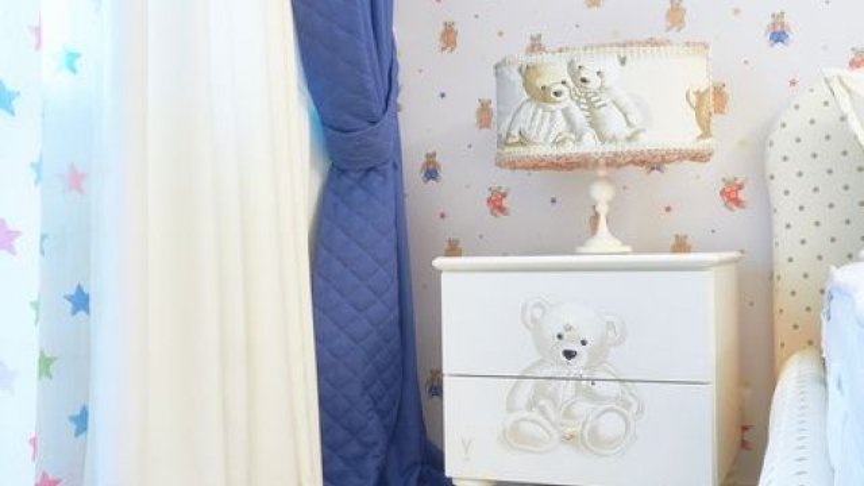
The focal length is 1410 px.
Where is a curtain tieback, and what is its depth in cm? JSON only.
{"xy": [363, 143], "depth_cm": 243.9}
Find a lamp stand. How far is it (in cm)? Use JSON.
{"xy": [602, 227], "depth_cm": 239.7}
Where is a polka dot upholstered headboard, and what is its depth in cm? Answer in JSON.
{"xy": [812, 211], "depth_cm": 236.1}
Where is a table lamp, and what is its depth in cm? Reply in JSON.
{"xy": [604, 114], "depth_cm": 223.1}
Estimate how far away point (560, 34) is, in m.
2.611
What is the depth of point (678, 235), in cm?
254.2
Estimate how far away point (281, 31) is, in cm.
227.0
